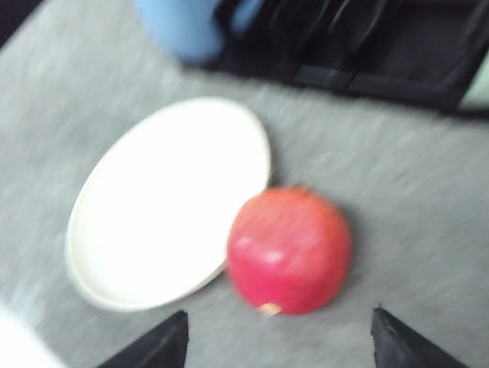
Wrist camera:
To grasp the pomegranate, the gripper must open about 7.6 centimeters.
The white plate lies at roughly 39.6 centimeters from the camera.
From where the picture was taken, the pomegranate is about 23.3 centimeters away.
